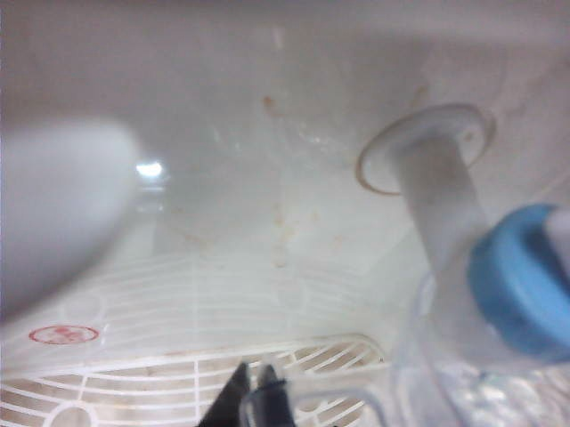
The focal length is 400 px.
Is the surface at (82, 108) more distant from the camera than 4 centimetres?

Yep.

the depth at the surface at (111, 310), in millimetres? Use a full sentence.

In camera coordinates, the surface at (111, 310) has a depth of 156 millimetres.

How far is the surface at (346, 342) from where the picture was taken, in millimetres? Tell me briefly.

The depth of the surface at (346, 342) is 245 millimetres.

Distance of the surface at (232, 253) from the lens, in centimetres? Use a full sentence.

From the viewpoint of this photo, the surface at (232, 253) is 13.0 centimetres away.

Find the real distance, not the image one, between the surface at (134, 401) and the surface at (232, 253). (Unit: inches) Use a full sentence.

The vector from the surface at (134, 401) to the surface at (232, 253) has a length of 5.2 inches.

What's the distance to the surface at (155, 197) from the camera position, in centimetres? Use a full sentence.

The range from the camera to the surface at (155, 197) is 9.7 centimetres.

